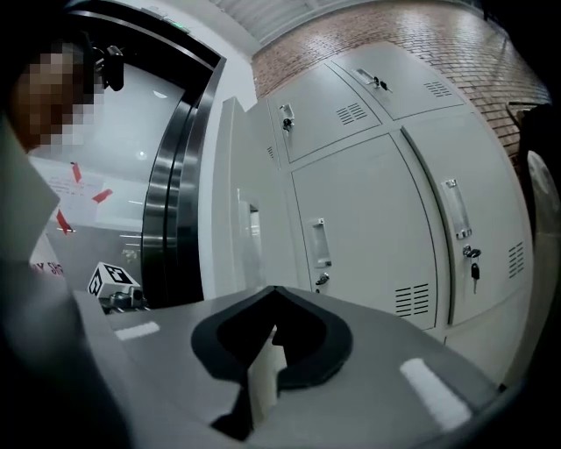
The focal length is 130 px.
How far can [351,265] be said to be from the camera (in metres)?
0.239

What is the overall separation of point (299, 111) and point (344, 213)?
0.369 metres

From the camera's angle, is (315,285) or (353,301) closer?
(353,301)

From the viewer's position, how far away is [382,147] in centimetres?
22.1

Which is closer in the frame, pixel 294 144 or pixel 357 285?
pixel 357 285

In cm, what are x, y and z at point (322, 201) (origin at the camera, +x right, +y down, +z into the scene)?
(9.5, -4.8, 29.2)

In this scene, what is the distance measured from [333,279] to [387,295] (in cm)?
11.1

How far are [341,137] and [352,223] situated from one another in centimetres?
21.4

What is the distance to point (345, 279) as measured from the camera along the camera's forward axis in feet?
0.789

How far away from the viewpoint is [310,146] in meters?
0.324

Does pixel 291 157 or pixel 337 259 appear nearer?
pixel 337 259

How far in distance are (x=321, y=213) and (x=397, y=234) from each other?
160mm

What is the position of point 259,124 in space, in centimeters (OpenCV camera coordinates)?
(-8.8, -39.9, 46.8)

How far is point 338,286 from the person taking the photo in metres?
0.246

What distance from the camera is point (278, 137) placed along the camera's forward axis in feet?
1.304

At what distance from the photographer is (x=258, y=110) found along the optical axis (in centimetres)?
49.1

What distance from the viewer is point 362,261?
228 mm
